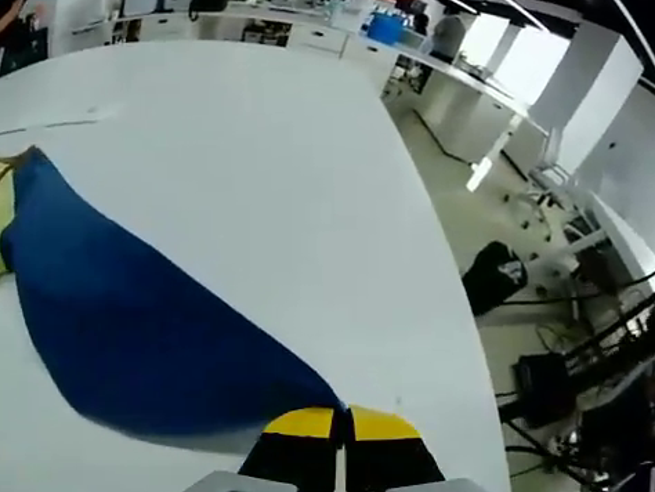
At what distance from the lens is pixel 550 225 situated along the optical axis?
7.465ft

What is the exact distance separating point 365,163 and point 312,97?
20.6 centimetres

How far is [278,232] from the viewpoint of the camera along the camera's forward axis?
233 mm

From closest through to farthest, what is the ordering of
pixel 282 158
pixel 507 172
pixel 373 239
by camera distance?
pixel 373 239, pixel 282 158, pixel 507 172

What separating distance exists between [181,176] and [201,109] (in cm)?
15.9

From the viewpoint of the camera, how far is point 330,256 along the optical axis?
23.1cm

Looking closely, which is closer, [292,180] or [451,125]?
[292,180]

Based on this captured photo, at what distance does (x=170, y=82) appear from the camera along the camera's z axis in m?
0.40

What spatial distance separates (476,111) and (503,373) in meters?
2.11

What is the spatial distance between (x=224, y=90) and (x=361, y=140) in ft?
0.78

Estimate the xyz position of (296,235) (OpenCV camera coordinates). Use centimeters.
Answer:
(-2.5, -0.8, 23.7)

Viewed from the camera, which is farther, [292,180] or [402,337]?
[292,180]

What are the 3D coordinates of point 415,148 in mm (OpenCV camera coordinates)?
(740, -844, 2329)

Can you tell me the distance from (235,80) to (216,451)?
20.94 inches

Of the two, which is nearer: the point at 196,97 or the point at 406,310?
the point at 406,310

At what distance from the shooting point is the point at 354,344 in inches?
7.28

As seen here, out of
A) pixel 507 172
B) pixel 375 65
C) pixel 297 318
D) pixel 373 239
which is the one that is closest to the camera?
pixel 297 318

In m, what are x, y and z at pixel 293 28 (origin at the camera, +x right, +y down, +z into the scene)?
(-0.254, -1.560, 1.651)

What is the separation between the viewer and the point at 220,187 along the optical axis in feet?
0.83

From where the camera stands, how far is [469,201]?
6.652ft

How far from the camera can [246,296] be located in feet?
0.61

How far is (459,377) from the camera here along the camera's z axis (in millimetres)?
188

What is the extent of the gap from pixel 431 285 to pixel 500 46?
17.163 ft
